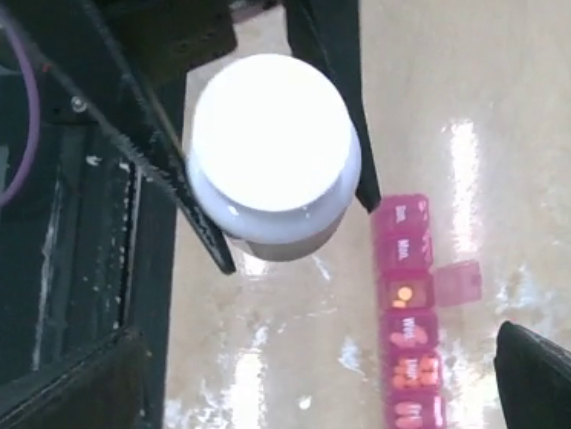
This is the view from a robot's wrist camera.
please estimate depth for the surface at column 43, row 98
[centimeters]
Close to 53.0 cm.
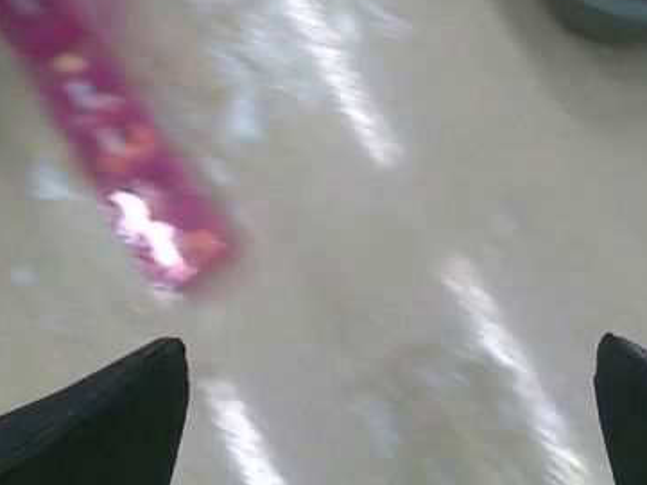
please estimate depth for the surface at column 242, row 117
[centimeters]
Close to 35.6 cm.
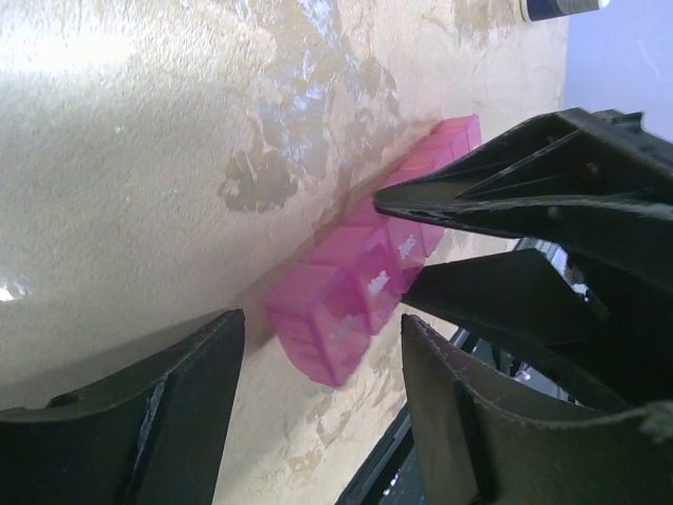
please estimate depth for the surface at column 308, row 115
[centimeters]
Close to 16.9 cm.
